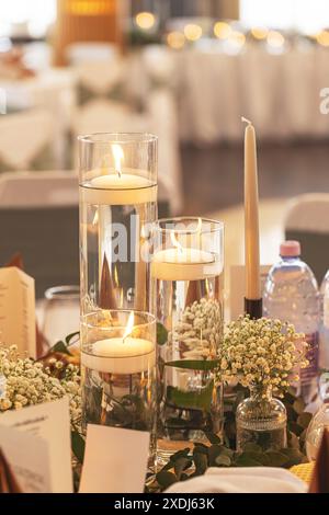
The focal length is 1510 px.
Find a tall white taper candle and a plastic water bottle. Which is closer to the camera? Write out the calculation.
Tall white taper candle: at (251, 215), depth ≈ 199.6 cm
Plastic water bottle: at (296, 307), depth ≈ 243.3 cm
Comparison: 199.6 < 243.3
Answer: tall white taper candle
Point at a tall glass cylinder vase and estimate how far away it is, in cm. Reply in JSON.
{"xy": [116, 276], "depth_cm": 194.2}
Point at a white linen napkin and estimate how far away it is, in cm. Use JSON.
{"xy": [241, 481], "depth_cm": 170.2}
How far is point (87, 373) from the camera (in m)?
1.861
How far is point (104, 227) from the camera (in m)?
1.951
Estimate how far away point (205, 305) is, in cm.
194.8
